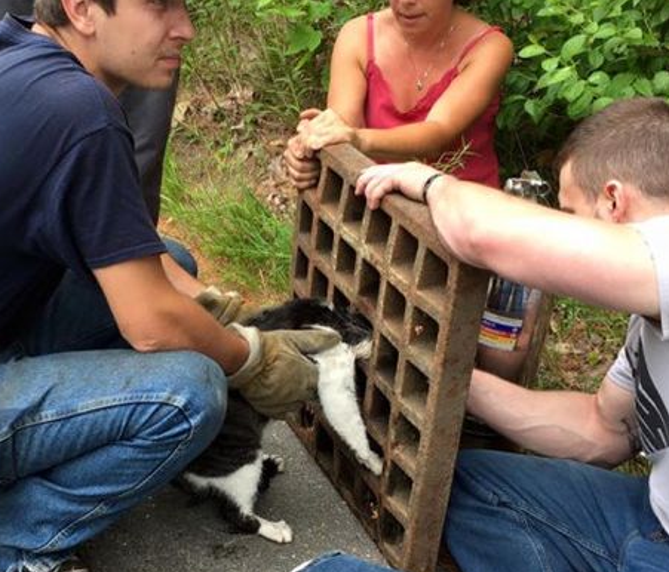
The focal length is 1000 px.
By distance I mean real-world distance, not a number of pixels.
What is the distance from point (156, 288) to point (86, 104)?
39cm

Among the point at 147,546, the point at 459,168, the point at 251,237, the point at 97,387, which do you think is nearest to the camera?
the point at 97,387

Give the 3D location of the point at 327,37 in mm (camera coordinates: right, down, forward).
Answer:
(-35, -1088, 4456)

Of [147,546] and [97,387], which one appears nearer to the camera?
[97,387]

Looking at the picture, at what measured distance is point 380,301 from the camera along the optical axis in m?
2.42

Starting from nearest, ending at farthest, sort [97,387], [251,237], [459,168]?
[97,387] < [459,168] < [251,237]

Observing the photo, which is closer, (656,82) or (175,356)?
(175,356)

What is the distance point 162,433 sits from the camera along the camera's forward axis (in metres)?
2.09

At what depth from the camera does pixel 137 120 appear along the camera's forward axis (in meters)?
3.48

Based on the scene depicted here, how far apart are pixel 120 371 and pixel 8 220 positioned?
399 millimetres

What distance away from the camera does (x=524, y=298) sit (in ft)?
8.60

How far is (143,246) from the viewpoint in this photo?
197cm

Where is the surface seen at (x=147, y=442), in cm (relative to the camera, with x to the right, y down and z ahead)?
(-40, 33, 209)

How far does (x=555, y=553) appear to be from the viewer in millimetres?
2285

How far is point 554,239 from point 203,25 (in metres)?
3.54

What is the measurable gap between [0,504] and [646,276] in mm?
1481

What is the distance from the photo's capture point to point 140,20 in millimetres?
2203

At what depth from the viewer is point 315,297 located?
2826 mm

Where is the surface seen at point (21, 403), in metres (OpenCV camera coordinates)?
(-0.66, 0.25, 2.07)

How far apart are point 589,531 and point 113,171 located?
1331 mm

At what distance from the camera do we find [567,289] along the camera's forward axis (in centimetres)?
189

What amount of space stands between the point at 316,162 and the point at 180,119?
2.31 metres

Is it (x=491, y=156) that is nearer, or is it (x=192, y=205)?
(x=491, y=156)
